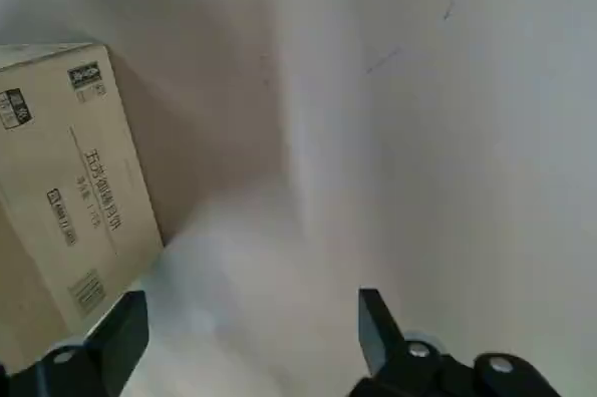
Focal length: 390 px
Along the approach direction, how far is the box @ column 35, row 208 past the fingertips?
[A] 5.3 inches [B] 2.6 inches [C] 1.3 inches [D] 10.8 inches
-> D
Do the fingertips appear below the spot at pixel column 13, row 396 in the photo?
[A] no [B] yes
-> A
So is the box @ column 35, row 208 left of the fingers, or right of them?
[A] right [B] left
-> B
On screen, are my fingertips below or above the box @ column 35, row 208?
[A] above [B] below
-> B
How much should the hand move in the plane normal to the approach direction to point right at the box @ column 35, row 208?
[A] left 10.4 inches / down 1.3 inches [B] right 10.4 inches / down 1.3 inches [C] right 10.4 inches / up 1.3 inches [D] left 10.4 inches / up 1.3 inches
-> A
